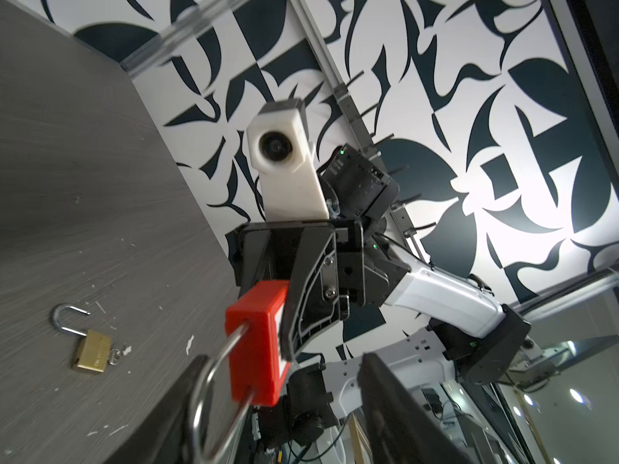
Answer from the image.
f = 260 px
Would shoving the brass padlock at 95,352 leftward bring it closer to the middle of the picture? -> no
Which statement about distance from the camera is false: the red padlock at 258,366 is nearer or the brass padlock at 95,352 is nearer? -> the brass padlock is nearer
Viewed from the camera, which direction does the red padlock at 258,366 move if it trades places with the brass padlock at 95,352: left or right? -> left
